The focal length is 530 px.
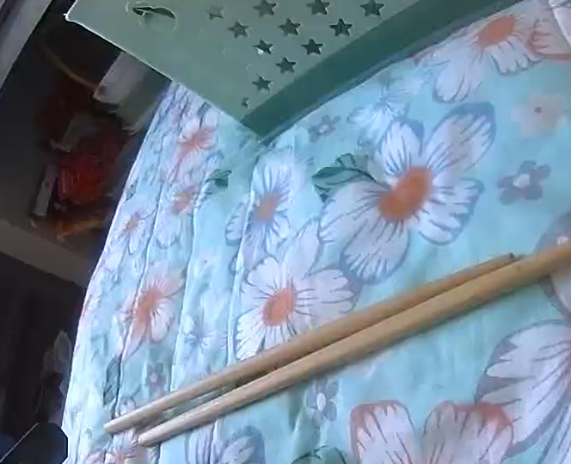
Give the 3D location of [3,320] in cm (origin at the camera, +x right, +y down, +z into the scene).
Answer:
(-78.6, 18.9, 130.2)

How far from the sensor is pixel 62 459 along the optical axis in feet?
0.623

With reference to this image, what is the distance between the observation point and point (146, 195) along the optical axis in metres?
0.397

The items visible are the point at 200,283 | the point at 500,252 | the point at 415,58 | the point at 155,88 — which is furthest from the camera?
the point at 155,88

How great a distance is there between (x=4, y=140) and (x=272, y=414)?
93.3 cm

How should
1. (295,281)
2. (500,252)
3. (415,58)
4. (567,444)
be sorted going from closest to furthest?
(567,444), (500,252), (295,281), (415,58)

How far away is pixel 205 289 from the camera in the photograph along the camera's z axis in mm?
271

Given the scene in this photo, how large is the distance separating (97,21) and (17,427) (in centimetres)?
123.3

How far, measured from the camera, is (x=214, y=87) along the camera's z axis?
0.936 ft

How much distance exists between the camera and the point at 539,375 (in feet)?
0.381

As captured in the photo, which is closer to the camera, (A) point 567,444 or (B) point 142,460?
(A) point 567,444

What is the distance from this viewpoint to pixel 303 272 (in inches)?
7.94

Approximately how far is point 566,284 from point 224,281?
171mm

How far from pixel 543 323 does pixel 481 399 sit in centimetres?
2.6

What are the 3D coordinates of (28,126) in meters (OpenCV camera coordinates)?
(-0.512, -0.231, 0.954)

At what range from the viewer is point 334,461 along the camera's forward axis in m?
0.155

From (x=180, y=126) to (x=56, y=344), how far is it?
90.2 centimetres

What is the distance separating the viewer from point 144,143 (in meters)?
0.485

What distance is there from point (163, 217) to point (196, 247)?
0.065 meters

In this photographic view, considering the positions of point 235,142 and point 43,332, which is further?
point 43,332

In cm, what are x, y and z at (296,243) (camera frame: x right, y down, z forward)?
(0.4, 0.5, 21.6)

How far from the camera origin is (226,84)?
284 millimetres

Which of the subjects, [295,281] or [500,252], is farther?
[295,281]
